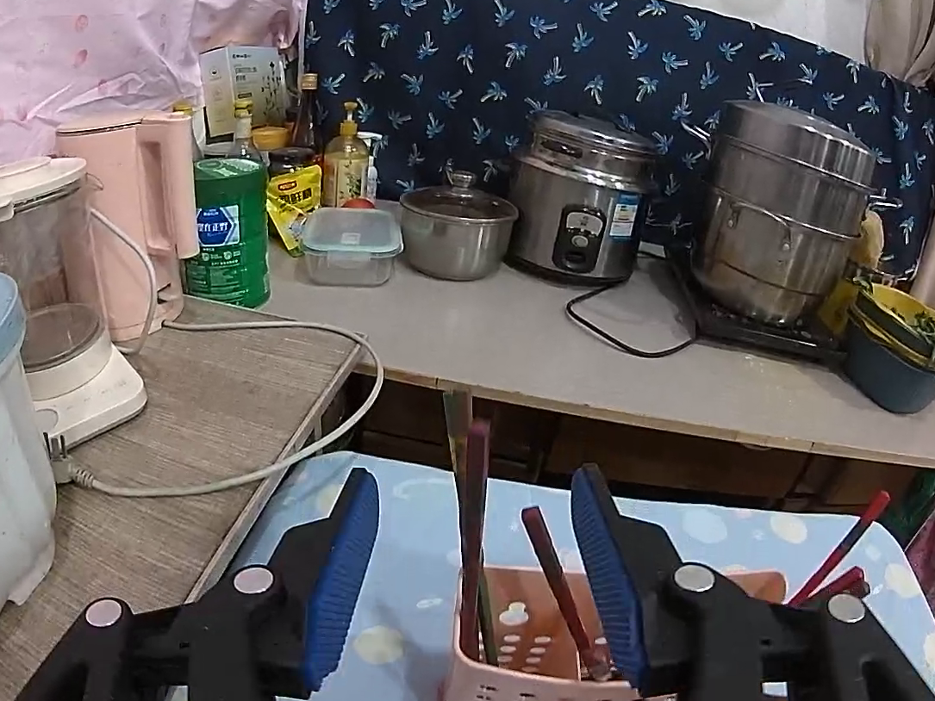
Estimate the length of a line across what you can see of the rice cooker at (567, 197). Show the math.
Physical size: about 22.7 cm
Edges: (511, 183), (646, 217)
Size in pixels = sqrt((646 - 511)^2 + (217 - 183)^2) = 139 px
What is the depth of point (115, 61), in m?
0.502
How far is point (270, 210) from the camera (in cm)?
83.3
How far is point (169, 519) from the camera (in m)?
0.325
